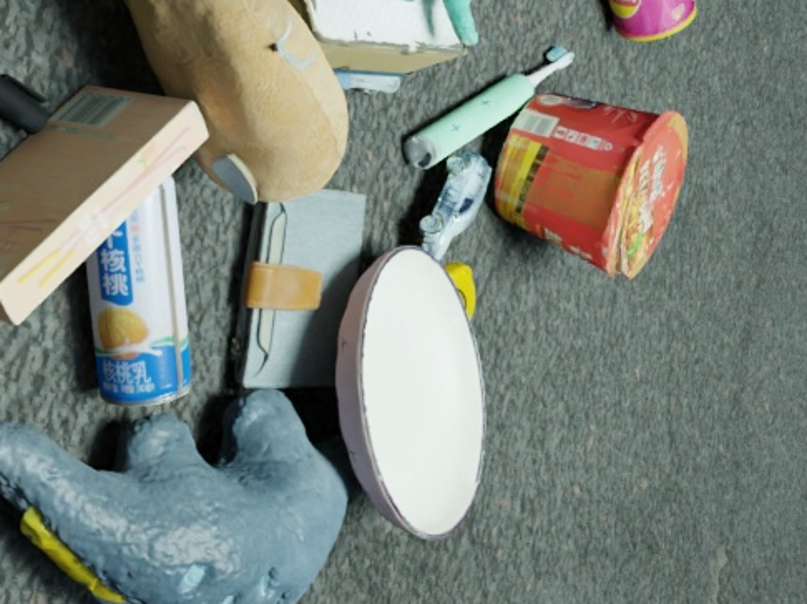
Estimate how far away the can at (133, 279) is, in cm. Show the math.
Endpoints: (148, 197), (168, 403)
Actual size ≈ 11.7 cm
Size in pixels = √((168 - 148)² + (403 - 197)²) = 207 px
Focal length ≈ 1520 px
Depth = focal length × actual size / size in pixels = 1520 × 11.7 / 207 = 85.9 cm
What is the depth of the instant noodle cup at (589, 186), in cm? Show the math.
Endpoints: (500, 153), (676, 205)
Actual size ≈ 14.3 cm
Size in pixels = √((676 - 500)² + (205 - 153)²) = 184 px
Depth = focal length × actual size / size in pixels = 1520 × 14.3 / 184 = 118.1 cm
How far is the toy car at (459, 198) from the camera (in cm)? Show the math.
Endpoints: (478, 151), (433, 258)
Actual size ≈ 8.4 cm
Size in pixels = √((478 - 433)² + (258 - 151)²) = 116 px
Depth = focal length × actual size / size in pixels = 1520 × 8.4 / 116 = 110.1 cm
